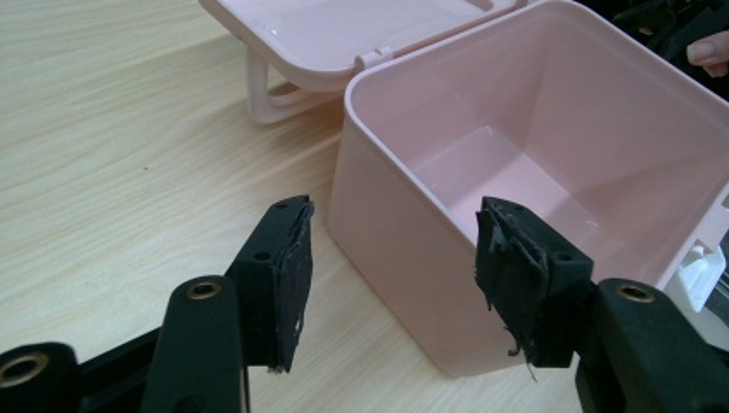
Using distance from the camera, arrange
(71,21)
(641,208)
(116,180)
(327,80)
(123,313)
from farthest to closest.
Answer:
(71,21) > (641,208) > (116,180) > (123,313) > (327,80)

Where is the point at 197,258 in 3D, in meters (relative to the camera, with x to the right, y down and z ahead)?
(-0.112, 0.035, 0.252)

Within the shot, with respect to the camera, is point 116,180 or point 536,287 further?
point 116,180

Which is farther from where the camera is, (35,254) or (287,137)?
(287,137)

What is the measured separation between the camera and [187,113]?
312mm

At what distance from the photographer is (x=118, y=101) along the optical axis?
0.305m

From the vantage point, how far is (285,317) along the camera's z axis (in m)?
0.078

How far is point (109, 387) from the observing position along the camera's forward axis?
6.3cm

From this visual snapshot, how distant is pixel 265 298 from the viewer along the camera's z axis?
2.89 inches

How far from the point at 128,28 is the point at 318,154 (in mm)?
224

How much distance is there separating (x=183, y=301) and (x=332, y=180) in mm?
241

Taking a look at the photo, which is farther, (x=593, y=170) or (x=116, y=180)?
(x=593, y=170)

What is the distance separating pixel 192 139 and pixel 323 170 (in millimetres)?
108

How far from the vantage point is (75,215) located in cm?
25.1

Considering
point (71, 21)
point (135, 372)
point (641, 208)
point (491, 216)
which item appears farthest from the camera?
point (71, 21)

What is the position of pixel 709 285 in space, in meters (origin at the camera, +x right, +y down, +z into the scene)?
(0.173, 0.040, 0.186)

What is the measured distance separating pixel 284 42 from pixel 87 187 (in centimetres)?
17.2

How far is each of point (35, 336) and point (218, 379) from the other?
237 millimetres

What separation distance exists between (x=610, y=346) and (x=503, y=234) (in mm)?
34

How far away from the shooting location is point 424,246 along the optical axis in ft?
0.598

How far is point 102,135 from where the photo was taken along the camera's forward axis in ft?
0.938

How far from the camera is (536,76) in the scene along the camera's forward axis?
1.021ft

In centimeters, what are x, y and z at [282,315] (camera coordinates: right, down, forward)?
(-1.6, 2.2, 7.5)
